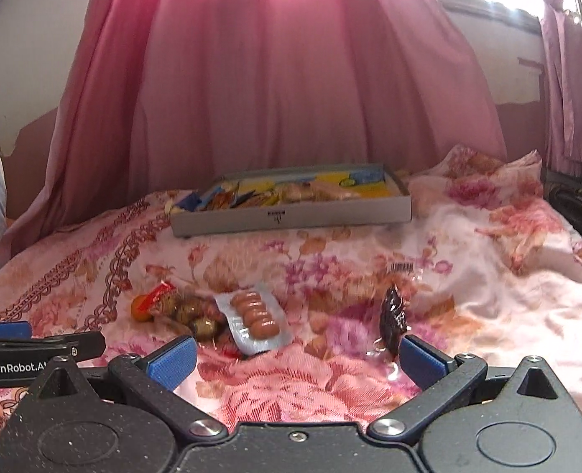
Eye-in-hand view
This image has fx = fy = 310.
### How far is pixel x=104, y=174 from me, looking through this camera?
68.9 centimeters

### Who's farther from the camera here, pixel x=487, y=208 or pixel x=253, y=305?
pixel x=487, y=208

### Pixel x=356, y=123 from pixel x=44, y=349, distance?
69.3 centimeters

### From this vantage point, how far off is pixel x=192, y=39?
60.2 centimeters

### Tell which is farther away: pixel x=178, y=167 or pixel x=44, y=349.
pixel x=178, y=167

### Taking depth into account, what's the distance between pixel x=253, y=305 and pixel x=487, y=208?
41.6 centimeters

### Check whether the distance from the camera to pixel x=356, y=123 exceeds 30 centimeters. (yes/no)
yes

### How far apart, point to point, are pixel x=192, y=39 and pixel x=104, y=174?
39.5 centimeters

